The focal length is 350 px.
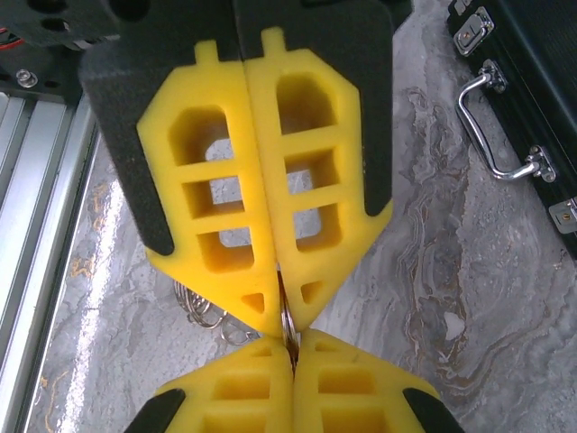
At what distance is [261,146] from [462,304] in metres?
0.278

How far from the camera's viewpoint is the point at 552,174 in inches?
11.99

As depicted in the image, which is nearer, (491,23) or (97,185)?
(97,185)

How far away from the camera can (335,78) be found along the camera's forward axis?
61 mm

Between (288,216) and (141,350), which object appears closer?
(288,216)

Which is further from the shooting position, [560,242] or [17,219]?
[560,242]

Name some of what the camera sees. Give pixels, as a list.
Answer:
- keyring (204, 307)

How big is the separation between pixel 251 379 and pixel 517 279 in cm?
30.9

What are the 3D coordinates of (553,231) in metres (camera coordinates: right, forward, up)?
(0.244, 0.323, -0.013)

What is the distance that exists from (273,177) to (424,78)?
344mm

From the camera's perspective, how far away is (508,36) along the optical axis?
313 millimetres

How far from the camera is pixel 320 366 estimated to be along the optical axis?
0.072 meters

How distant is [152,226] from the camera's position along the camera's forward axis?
68 mm

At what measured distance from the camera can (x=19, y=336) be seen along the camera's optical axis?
224mm

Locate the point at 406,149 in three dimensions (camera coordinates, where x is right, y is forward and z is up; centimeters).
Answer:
(10.7, 32.2, 6.2)

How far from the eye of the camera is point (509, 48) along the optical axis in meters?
0.315

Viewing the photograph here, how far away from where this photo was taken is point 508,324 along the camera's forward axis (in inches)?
11.31

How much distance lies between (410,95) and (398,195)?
0.360 feet
